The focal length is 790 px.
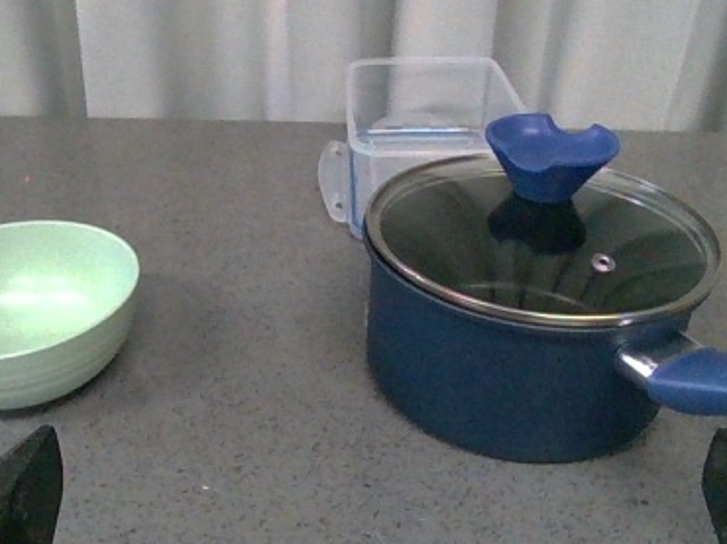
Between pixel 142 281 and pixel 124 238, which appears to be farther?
pixel 124 238

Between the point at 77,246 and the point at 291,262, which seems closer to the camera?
the point at 77,246

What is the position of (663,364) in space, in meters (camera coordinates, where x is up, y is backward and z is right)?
(-0.038, -0.333, 0.123)

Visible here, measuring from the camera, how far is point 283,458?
0.38 metres

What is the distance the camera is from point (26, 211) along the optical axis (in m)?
0.59

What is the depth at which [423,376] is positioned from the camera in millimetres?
378

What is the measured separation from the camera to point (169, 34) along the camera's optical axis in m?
0.74

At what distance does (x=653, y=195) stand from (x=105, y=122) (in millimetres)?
541

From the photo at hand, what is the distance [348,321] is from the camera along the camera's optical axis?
1.572ft

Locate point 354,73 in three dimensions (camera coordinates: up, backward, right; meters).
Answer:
(0.176, -0.694, -0.009)

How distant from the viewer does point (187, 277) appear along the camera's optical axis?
1.686 feet

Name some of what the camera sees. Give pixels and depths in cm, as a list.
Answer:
- green bowl (2, 315): 44.3 cm

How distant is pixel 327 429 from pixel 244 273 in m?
0.16

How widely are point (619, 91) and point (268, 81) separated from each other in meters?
0.34

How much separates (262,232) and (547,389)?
11.11 inches

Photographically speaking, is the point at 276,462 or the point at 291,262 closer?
the point at 276,462

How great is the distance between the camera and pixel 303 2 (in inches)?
28.15

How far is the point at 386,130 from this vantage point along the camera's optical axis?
75.4 centimetres
